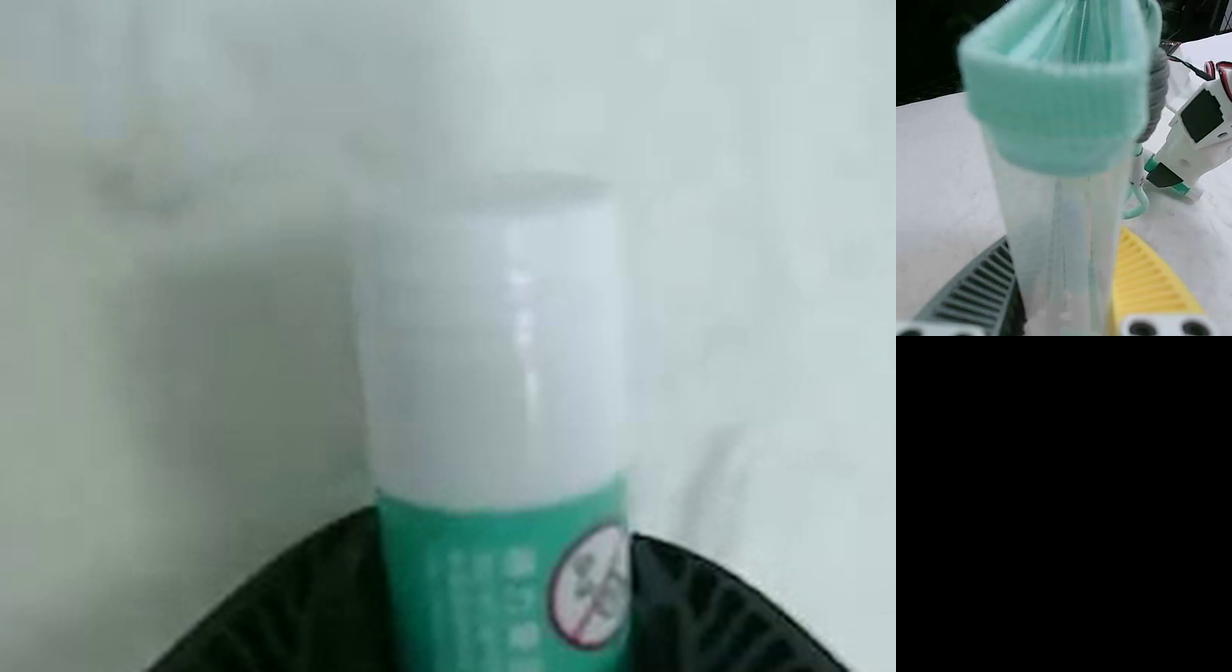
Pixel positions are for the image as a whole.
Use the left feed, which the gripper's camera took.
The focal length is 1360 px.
- distance camera point (420, 417)
(A) 17.9 cm
(B) 11.6 cm
(C) 7.5 cm
(D) 27.7 cm
- (B) 11.6 cm
- I want to know how far point (104, 425) is from point (420, 417).
(A) 8.3 cm
(B) 3.6 cm
(C) 12.6 cm
(D) 5.5 cm
- (B) 3.6 cm
- how far is point (399, 598) from point (535, 634) in real life
[cm]
- 1.3 cm
